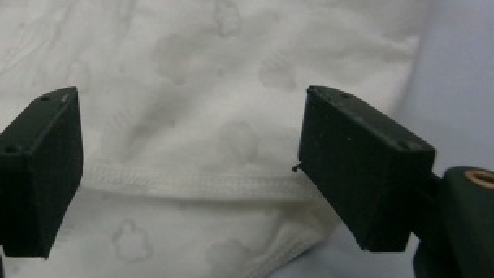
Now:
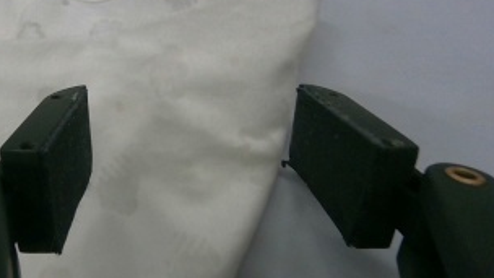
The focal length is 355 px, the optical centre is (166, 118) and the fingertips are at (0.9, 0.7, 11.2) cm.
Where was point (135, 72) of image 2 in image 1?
out of view
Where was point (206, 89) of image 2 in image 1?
[356, 2]
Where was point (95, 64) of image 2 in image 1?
out of view
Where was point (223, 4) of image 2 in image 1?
out of view
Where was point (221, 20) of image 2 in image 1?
out of view
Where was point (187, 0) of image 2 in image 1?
out of view
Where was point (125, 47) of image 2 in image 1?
out of view
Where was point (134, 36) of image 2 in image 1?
out of view
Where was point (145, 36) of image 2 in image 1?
out of view
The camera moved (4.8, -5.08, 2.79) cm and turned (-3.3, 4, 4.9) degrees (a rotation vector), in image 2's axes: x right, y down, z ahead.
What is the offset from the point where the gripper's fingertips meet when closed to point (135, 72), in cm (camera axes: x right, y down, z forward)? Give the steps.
Same point in image 1: out of view, so can't triangulate
Depth ≈ 12.0 cm
Right of the camera = (x - centre x) × depth / focal length = (135 - 166) × 12.0 / 355 = -1.0 cm
Down from the camera = (y - centre y) × depth / focal length = (72 - 118) × 12.0 / 355 = -1.6 cm
Offset = (right, down, depth) - fingertips = (-1.0, -1.6, 12.0) - (0.9, 0.7, 11.2) = (-1.9, -2.3, 0.8) cm
Between the fingers? no
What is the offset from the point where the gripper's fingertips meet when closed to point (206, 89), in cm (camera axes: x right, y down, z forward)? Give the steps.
Same point in image 1: (356, 2)
Lens distortion: small
Corrected for the turn = (356, 2) rotated by (3.3, -4, -4.9) degrees = (318, -31)
Disparity in y = -31 - 89 = -120 px
Pixels from centre = -31 - 118 = -149 px
Depth = (focal length × move down - pixels from centre × move ahead) / disparity = (355 × (-5.08) - (-149) × 2.79) / (-120) = (-1803.4 - (-415.71)) / (-120) = -1387.69 / (-120) = 11.6 cm
Right of the camera = (x - centre x) × depth / focal length = (206 - 166) × 11.6 / 355 = 1.3 cm
Down from the camera = (y - centre y) × depth / focal length = (89 - 118) × 11.6 / 355 = -0.9 cm
Offset = (right, down, depth) - fingertips = (1.3, -0.9, 11.6) - (0.9, 0.7, 11.2) = (0.4, -1.6, 0.4) cm
Between the fingers? maybe
